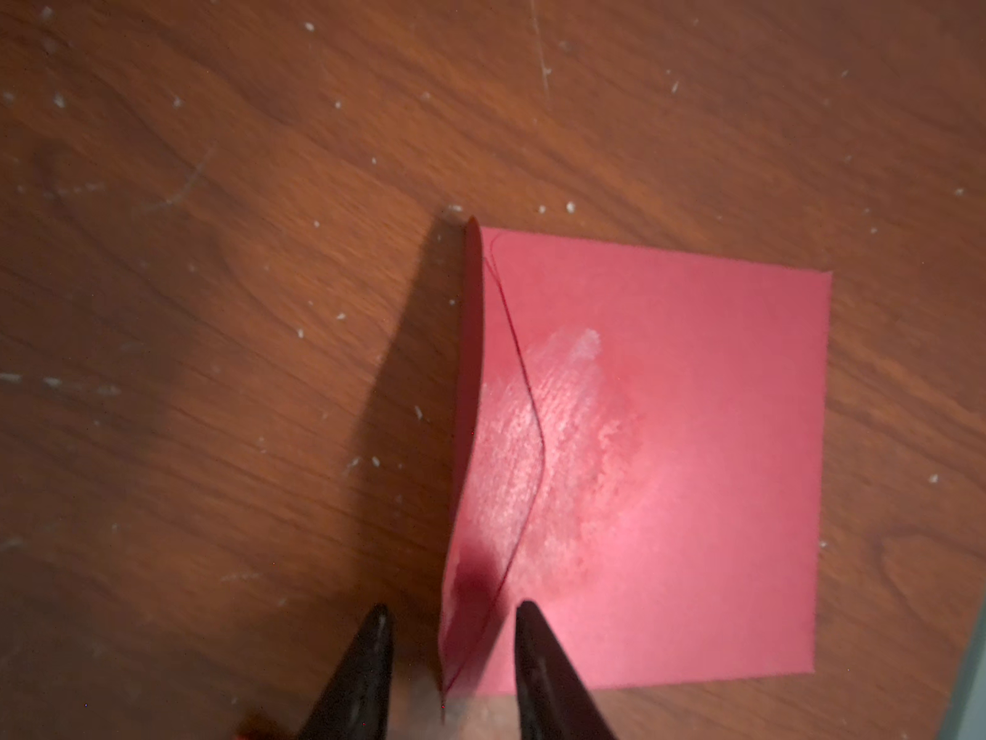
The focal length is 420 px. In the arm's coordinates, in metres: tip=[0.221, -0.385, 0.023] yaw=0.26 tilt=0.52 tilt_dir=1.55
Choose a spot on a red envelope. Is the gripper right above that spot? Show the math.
Red envelope: at (641, 420)
Where the gripper would land: (455, 608)
Gap right in the image ≈ 0.048 m
Gap up in the image ≈ 0.041 m
Image right, in the arm's axes = (cos(yaw), sin(yaw)) = (cos(0.26), sin(0.26)) = (0.966, 0.257)
Image up, in the arm's axes = (-sin(yaw), cos(yaw)) = (-0.257, 0.966)
Move = gap right × image right + gap up × image up = 0.048 × (0.966, 0.257) + 0.041 × (-0.257, 0.966) = (0.036, 0.052) m
Goal = tip + move = (0.221, -0.385) + (0.036, 0.052) = (0.257, -0.333) m
Distance to move = √(0.036² + 0.052²) = 0.063 m
Lined up (within 0.02 m)? 0.063 ≥ 0.02, so no
